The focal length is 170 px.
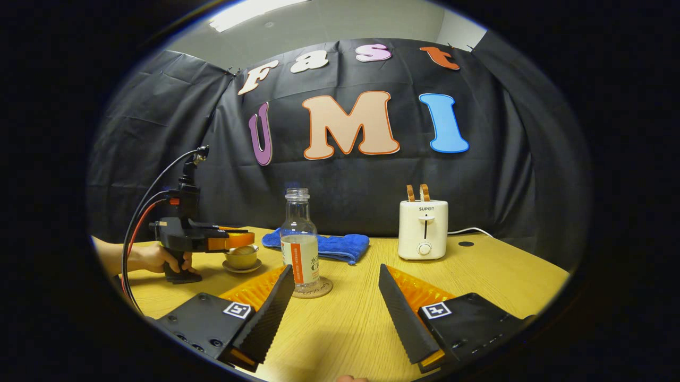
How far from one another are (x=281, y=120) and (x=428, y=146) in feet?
2.075

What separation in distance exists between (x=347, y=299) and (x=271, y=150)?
2.335 feet

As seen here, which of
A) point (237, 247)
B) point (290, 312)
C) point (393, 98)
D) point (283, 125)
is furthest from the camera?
point (283, 125)

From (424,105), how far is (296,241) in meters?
0.659

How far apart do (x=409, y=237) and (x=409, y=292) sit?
1.037 ft

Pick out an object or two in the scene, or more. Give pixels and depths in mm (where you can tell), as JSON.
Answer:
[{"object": "table", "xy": [346, 329]}, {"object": "teacup", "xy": [241, 259], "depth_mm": 287}, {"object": "towel", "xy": [332, 244], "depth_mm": 461}]

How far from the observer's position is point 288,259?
250 mm

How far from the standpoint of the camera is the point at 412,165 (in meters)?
0.550

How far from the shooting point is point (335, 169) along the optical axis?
63.0 cm

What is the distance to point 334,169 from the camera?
0.631 metres

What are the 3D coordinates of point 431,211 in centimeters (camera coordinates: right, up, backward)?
(20.8, -4.2, -34.9)

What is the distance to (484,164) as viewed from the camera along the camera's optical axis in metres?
0.459

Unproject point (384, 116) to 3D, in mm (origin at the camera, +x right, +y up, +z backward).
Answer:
(161, 331, -550)

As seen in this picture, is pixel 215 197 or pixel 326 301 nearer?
pixel 326 301

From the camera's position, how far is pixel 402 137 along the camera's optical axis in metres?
0.546

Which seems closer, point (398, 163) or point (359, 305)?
point (359, 305)

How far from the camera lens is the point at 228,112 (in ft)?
2.449

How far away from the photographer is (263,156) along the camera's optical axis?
72.0cm
